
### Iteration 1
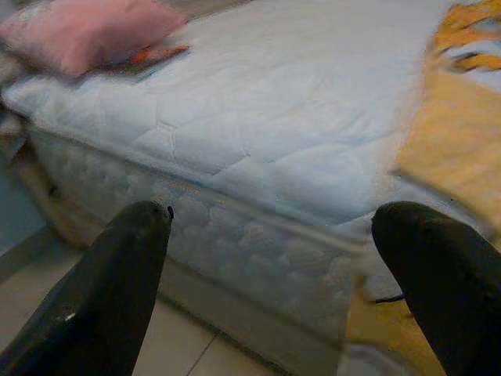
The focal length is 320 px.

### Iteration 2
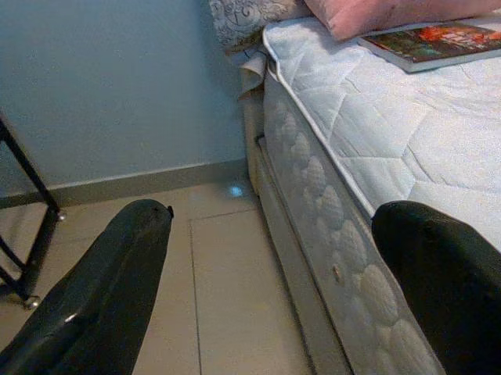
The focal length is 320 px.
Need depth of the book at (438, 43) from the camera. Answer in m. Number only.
0.499
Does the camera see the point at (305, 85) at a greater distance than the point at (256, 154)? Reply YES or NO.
NO
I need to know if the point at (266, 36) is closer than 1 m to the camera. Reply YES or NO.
YES
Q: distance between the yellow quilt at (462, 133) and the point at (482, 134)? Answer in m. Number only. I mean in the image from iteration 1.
0.017
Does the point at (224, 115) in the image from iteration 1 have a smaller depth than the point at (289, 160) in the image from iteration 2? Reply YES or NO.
YES
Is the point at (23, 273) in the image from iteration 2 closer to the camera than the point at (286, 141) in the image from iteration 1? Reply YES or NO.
NO
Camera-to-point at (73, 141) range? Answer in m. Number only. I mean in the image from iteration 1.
0.626
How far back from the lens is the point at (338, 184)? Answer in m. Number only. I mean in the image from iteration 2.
0.402
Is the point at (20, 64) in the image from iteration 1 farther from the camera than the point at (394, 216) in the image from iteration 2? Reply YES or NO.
YES
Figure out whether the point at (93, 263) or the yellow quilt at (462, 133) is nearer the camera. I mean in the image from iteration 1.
point at (93, 263)
